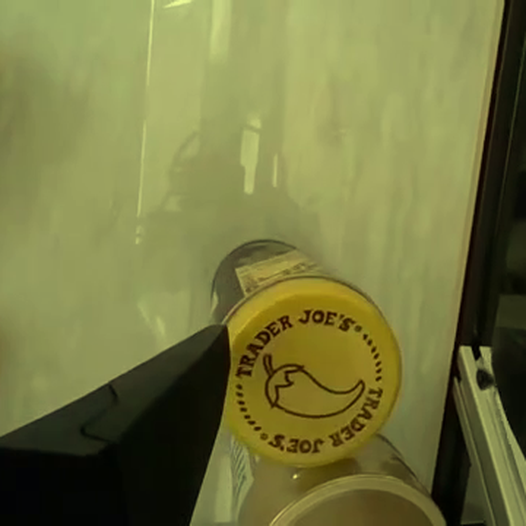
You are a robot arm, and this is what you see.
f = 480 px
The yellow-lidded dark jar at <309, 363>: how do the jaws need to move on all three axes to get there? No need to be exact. It's 14 millimetres to the left, 6 millimetres down and 4 millimetres forward.
